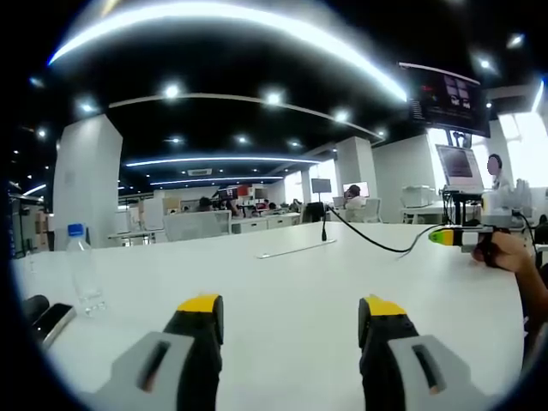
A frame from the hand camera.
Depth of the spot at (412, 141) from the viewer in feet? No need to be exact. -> Measured from the camera, the spot at (412, 141) is 12 feet away.
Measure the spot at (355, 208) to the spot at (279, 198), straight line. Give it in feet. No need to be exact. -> In the real scene, the spot at (355, 208) and the spot at (279, 198) are separated by 12 feet, point to point.
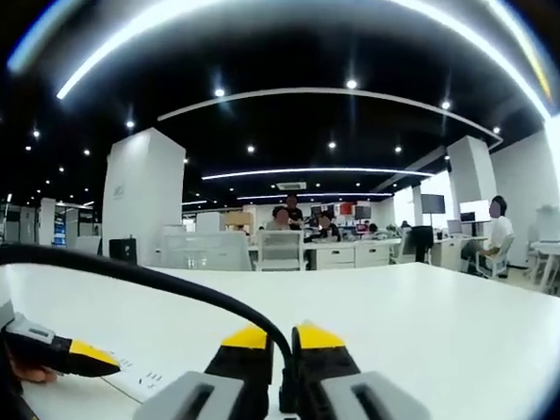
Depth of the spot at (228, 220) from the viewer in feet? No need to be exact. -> Measured from the camera, the spot at (228, 220) is 8 feet away.
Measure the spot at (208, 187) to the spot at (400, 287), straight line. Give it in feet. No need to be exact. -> In the real scene, the spot at (208, 187) and the spot at (400, 287) are separated by 17 feet, point to point.
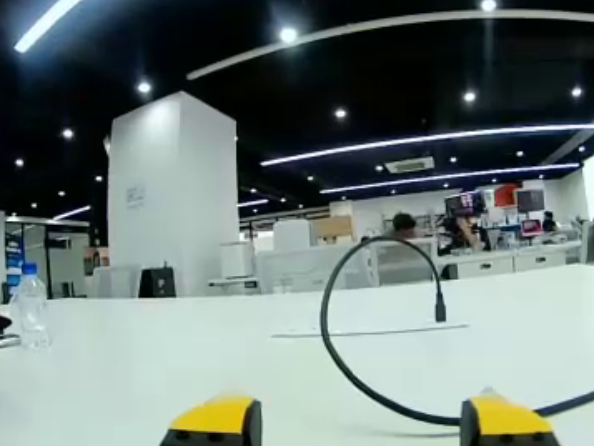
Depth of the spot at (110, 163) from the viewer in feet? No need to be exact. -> Measured from the camera, the spot at (110, 163) is 11 feet away.
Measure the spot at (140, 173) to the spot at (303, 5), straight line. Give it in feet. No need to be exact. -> In the real scene, the spot at (140, 173) and the spot at (303, 5) are separated by 7 feet, point to point.
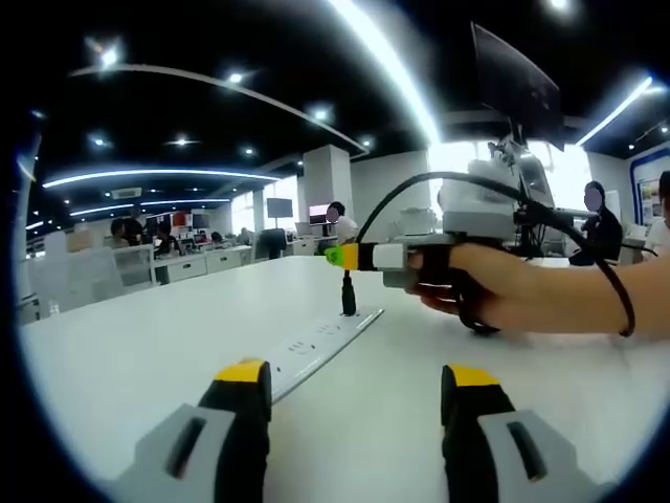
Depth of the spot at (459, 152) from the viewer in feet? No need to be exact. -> Measured from the camera, the spot at (459, 152) is 13 feet away.
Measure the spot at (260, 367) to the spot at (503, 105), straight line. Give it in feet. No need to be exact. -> In the real scene, the spot at (260, 367) and the spot at (503, 105) are separated by 13 feet, point to point.
